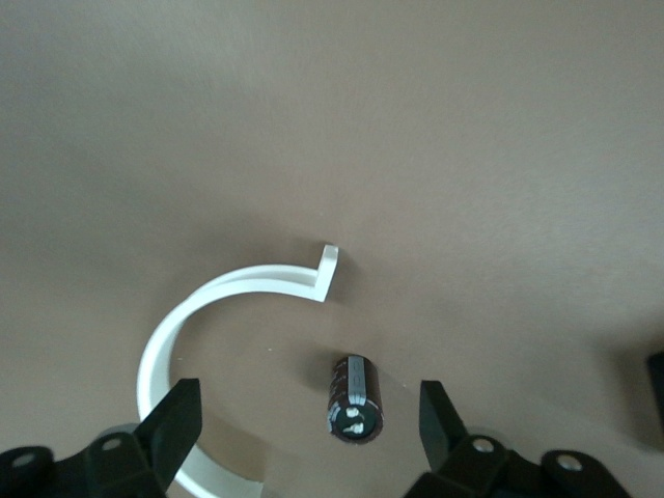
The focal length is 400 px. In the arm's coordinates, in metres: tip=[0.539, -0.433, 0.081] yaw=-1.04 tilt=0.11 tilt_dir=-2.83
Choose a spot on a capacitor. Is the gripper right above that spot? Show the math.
Capacitor: at (356, 405)
Where the gripper would land: (321, 330)
Offset right in the picture ≈ 0.020 m
Offset up in the picture ≈ -0.021 m
Picture right, in the arm's axes = (cos(yaw), sin(yaw)) = (cos(-1.04), sin(-1.04)) = (0.506, -0.862)
Picture up, in the arm's axes = (-sin(yaw), cos(yaw)) = (0.862, 0.506)
Move = offset right · picture right + offset up · picture up = 0.020 · (0.506, -0.862) + (-0.021) · (0.862, 0.506) = (-0.008, -0.028) m
New position = tip + move = (0.539, -0.433) + (-0.008, -0.028) = (0.531, -0.461) m
Distance to move = √((-0.008)² + (-0.028)²) = 0.029 m
Lined up (within 0.02 m)? 0.029 ≥ 0.02, so no
